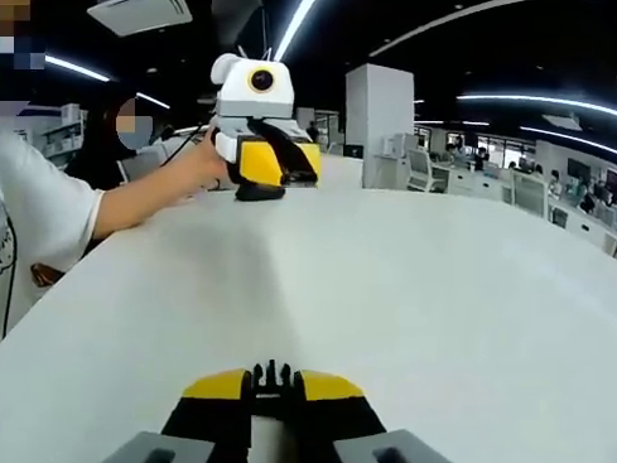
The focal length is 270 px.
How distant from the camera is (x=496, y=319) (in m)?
0.196

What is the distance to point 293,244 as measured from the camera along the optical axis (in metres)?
0.352

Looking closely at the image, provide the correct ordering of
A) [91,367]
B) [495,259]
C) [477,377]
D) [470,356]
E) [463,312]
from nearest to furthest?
[91,367] → [477,377] → [470,356] → [463,312] → [495,259]

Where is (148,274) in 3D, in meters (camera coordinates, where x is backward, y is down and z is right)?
(-0.244, 0.043, -0.170)

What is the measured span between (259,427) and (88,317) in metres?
0.175

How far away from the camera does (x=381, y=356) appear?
0.521 feet

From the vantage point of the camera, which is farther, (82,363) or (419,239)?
(419,239)

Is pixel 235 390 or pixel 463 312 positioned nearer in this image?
pixel 235 390

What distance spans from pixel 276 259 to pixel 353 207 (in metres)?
0.340

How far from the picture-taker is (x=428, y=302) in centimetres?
22.7

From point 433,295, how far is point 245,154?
0.719 ft

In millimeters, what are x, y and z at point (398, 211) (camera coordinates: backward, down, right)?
(-602, -50, 211)

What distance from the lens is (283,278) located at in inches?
10.22

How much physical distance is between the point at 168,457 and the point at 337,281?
22.4 centimetres

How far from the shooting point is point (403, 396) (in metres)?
0.126

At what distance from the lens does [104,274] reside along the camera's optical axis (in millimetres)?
234

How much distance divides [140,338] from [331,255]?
9.06 inches

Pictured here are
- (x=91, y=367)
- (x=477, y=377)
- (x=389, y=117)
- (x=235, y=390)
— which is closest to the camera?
(x=235, y=390)

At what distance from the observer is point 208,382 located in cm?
8.7

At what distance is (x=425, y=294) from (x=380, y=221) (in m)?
0.268

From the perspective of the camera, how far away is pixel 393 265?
301mm

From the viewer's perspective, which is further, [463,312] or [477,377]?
[463,312]

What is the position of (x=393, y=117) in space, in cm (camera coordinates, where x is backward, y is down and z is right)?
(-359.3, -170.5, 129.1)
